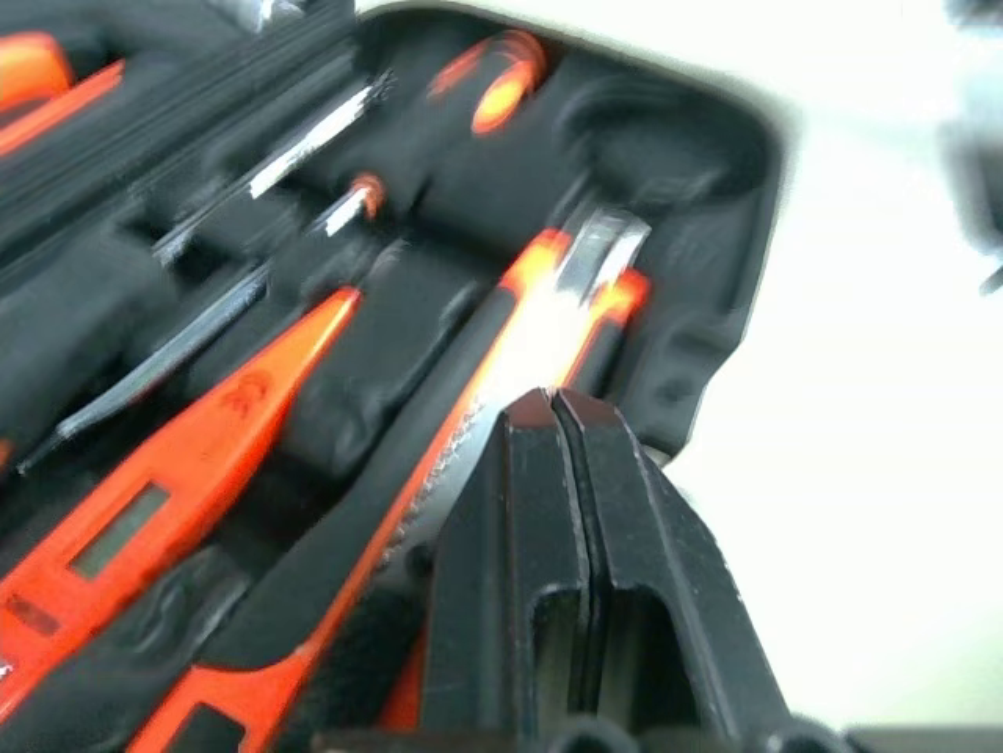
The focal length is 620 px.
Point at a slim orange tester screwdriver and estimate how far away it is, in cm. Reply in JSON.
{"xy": [174, 502], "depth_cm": 9.9}
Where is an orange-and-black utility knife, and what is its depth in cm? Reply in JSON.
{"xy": [502, 338], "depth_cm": 12.3}
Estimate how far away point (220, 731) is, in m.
0.07
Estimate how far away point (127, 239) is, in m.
0.13
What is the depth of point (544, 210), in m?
0.15
